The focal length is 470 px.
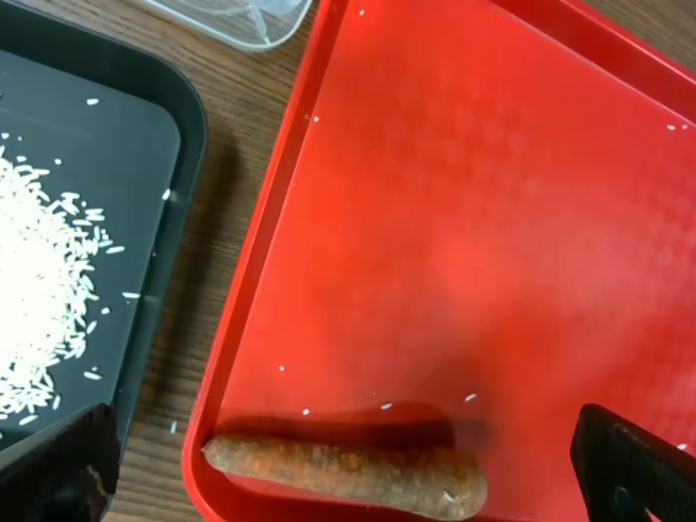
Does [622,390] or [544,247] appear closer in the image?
[544,247]

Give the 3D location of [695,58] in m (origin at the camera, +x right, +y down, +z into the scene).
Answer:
(0.213, -0.124, 0.285)

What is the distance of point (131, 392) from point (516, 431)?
0.22 metres

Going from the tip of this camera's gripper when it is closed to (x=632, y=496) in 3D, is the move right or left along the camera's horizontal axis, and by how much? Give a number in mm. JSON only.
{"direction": "right", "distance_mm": 48}

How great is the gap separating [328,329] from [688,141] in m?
0.25

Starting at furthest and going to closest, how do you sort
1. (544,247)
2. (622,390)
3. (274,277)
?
(622,390)
(544,247)
(274,277)

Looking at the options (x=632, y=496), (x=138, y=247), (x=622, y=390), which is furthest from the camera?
(x=622, y=390)

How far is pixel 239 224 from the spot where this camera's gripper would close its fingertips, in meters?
0.14

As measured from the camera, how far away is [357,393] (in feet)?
0.81

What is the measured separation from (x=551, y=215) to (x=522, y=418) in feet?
0.40

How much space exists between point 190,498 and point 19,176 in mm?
157

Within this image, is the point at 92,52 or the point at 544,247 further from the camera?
the point at 544,247

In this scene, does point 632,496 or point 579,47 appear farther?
point 579,47

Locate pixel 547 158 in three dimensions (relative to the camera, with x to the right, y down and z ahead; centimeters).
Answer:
(11.1, -5.7, 26.0)

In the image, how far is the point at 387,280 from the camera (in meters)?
0.24

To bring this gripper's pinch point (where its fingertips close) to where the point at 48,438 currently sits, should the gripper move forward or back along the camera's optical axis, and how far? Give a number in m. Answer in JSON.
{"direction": "back", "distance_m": 0.019}

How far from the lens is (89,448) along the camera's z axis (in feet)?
0.28

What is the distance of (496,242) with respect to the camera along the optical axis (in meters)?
0.26

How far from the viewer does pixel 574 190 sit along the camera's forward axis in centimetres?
26.9

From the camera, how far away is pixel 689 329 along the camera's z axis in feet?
1.03

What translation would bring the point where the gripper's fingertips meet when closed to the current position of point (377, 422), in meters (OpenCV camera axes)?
(0.017, 0.053, 0.158)

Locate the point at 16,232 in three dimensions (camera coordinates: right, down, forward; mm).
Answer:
(-132, -11, 186)

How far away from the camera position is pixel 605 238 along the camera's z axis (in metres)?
0.28

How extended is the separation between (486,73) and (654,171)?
13.1cm

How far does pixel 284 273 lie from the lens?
224mm

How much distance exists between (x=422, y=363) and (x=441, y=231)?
72 mm

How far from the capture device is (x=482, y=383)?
27.0 centimetres
